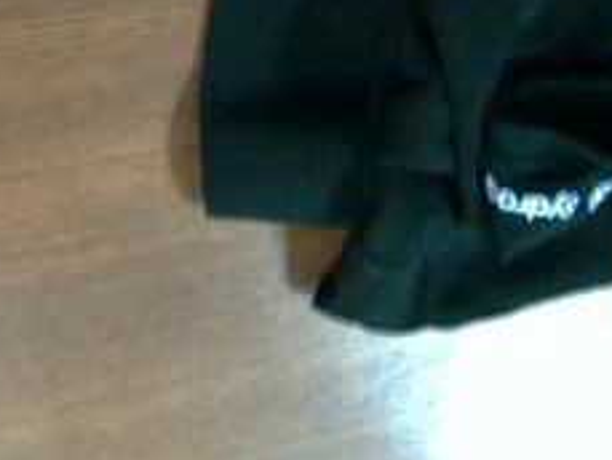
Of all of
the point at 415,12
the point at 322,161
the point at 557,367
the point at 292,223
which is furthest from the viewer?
the point at 557,367

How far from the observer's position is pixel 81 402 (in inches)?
13.61

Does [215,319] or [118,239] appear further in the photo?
[215,319]

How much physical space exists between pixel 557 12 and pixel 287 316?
15.3cm

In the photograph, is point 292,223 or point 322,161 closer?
point 322,161

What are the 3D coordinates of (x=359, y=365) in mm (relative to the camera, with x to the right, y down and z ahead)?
(22, 58, 382)

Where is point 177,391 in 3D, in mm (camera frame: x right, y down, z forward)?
(-54, 68, 359)

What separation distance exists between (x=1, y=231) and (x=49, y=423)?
0.085 m

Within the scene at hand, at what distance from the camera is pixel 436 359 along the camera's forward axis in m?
0.394

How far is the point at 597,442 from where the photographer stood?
0.439 metres

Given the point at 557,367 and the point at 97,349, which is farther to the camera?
the point at 557,367

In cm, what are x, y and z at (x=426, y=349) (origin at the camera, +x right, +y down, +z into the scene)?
(5.1, 5.2, 39.1)

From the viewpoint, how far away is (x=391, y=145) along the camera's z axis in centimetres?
30.9

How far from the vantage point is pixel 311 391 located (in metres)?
0.379

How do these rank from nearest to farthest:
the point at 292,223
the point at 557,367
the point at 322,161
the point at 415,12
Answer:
the point at 415,12
the point at 322,161
the point at 292,223
the point at 557,367

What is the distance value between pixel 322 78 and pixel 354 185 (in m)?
0.041

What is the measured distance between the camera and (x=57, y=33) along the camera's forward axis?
299 mm

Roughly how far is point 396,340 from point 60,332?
0.145 meters

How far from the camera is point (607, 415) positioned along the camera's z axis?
0.435 m

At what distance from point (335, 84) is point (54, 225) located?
0.384 feet

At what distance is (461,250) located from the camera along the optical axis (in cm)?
35.6

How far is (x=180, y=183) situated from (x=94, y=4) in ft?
0.242

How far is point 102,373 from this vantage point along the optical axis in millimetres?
345
